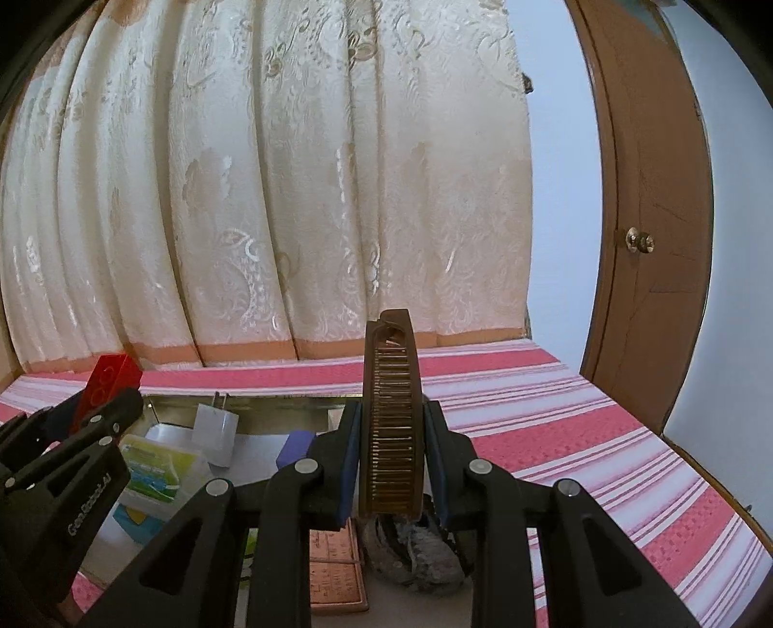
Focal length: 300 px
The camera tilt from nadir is 72°.
